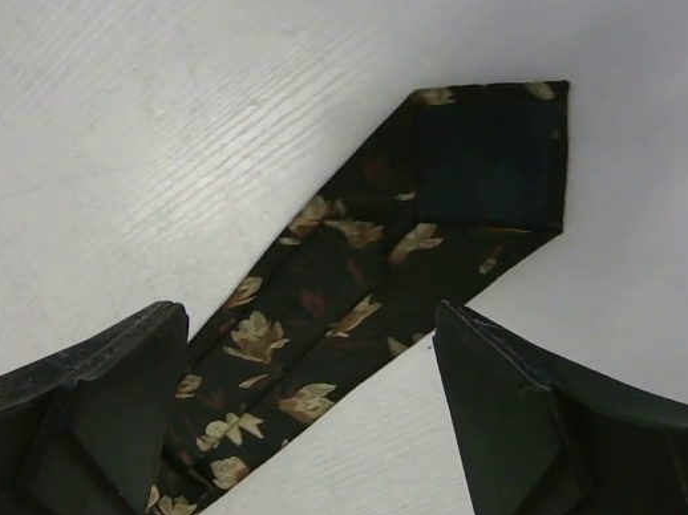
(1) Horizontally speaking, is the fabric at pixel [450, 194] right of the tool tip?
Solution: Yes.
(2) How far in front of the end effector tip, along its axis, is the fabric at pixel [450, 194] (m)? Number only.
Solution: 0.059
